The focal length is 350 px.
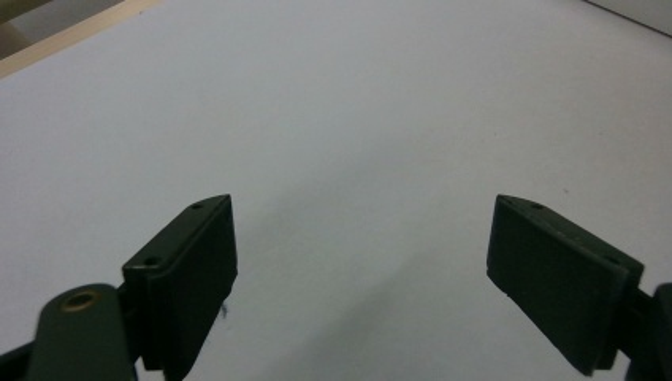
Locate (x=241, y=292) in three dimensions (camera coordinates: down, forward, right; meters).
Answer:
(0.049, 0.165, -0.045)

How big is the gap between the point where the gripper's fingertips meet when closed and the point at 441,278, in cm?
6.3

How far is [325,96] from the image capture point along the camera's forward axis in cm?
23.0

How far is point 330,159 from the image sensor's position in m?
0.199

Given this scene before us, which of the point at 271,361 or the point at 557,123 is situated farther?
the point at 557,123

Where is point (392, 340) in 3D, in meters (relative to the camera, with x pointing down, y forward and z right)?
(0.062, 0.143, 0.023)

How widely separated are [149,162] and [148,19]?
19.1 cm

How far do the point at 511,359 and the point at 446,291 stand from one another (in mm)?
34

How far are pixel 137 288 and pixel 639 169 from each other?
21.2 centimetres

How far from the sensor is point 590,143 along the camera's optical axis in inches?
6.97

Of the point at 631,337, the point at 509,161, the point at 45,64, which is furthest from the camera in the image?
the point at 45,64

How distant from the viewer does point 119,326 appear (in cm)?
5.6

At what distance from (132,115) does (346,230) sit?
190 mm

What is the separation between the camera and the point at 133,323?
0.212 feet

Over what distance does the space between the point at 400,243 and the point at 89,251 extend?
0.562 ft

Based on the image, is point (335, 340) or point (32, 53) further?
point (32, 53)

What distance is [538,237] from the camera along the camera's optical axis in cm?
7.9

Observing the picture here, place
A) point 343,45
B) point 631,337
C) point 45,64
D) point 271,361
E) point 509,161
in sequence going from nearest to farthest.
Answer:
1. point 631,337
2. point 271,361
3. point 509,161
4. point 343,45
5. point 45,64

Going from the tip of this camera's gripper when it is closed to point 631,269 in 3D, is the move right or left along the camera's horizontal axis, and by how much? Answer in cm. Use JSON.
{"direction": "right", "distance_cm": 4.4}

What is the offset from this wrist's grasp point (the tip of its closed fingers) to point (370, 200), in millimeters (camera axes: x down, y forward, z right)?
(-2, 67, 8)

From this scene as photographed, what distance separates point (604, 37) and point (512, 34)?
0.054 metres

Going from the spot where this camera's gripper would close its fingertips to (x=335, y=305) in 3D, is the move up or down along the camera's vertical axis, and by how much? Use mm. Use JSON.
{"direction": "down", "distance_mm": 44}

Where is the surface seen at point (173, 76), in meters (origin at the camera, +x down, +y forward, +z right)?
(-0.090, 0.270, -0.128)

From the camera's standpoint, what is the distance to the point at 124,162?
8.89 inches

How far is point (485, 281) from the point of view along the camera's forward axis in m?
0.149

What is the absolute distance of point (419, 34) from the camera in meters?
0.250

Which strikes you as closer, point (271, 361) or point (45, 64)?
point (271, 361)
